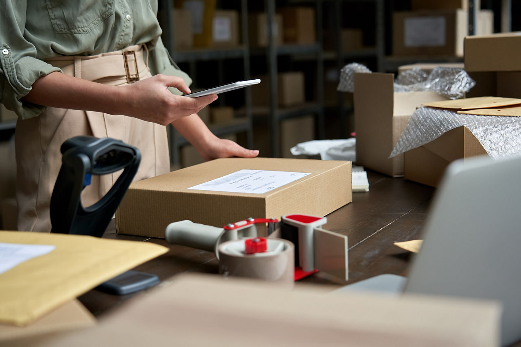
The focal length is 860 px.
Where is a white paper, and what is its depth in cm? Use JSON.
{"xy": [250, 181], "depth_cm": 148.0}
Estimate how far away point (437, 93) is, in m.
2.030
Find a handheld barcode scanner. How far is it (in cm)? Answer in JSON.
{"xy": [104, 208], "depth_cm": 128.4}
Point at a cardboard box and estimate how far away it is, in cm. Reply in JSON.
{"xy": [228, 205], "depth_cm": 140.0}
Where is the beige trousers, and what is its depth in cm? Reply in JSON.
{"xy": [82, 122], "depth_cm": 177.3}
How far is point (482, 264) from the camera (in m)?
0.986
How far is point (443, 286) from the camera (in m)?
0.979
